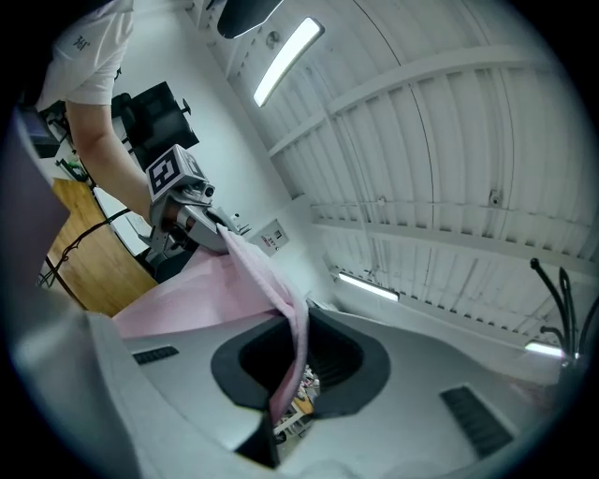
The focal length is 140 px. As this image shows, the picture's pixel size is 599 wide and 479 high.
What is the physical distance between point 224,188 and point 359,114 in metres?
1.930

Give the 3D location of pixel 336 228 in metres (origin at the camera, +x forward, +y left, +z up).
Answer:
(2.212, -0.569, 0.158)

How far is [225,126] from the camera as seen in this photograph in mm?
1680

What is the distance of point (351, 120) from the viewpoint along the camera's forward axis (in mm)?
1117

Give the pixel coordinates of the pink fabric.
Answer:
[299, 326]

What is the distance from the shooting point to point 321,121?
1175mm

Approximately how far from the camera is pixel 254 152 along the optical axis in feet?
6.629

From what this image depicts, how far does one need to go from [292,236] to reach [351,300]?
2.166 meters

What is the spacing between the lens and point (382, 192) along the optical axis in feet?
4.640

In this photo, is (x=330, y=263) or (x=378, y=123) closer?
(x=378, y=123)

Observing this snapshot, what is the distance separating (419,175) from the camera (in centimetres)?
99.9

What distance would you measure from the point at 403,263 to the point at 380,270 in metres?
0.546

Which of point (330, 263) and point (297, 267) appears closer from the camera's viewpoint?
point (297, 267)

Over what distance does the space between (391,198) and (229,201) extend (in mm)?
2138

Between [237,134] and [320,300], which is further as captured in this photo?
[320,300]

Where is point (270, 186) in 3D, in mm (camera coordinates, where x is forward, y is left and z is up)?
(2287, 504, 881)

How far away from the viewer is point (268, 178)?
7.326 feet

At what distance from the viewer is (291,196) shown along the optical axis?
2547 millimetres
